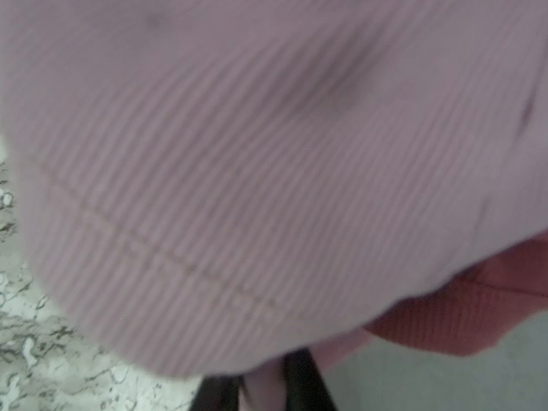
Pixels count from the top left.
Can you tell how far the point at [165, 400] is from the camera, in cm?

Somewhere near 11.8 cm.

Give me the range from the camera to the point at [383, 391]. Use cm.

Looks like 11.2 cm.

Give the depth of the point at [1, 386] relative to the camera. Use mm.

The camera is 125 mm from the point at [1, 386].

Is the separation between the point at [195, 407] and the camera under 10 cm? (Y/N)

Y

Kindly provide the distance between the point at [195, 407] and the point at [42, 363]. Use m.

Roughly 0.099 m in a straight line.

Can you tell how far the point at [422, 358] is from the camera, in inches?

4.4 in.

